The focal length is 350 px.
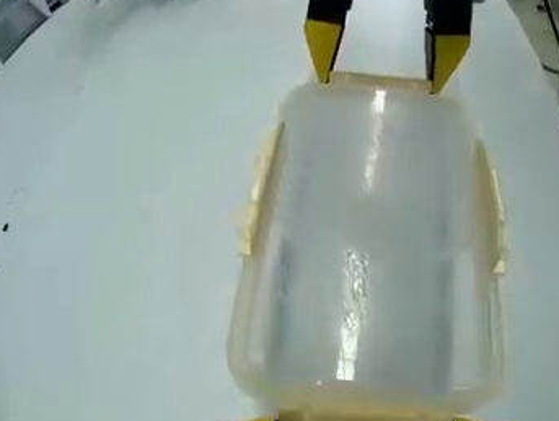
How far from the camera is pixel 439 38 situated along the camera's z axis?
15.7cm

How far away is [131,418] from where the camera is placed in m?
0.19

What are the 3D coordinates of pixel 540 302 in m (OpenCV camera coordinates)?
(0.178, 0.060, 0.183)

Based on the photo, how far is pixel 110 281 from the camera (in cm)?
24.8

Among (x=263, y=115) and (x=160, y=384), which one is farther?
(x=263, y=115)

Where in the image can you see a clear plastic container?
[369, 250]

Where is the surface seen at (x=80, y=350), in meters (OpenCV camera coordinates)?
(-0.163, 0.097, 0.223)

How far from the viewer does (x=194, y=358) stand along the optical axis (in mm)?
207

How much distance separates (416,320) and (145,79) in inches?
15.57

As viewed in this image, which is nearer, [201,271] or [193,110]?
[201,271]

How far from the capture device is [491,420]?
0.498 feet

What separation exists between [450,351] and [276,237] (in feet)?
0.38

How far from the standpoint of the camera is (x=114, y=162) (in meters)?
0.32

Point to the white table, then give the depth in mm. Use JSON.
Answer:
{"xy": [79, 234], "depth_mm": 279}

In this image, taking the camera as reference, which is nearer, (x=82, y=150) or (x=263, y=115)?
(x=263, y=115)

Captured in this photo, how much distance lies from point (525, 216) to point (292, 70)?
0.26m

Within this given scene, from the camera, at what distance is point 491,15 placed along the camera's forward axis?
1.305 feet

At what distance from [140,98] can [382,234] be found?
1.042 feet

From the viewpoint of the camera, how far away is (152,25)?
18.90 inches
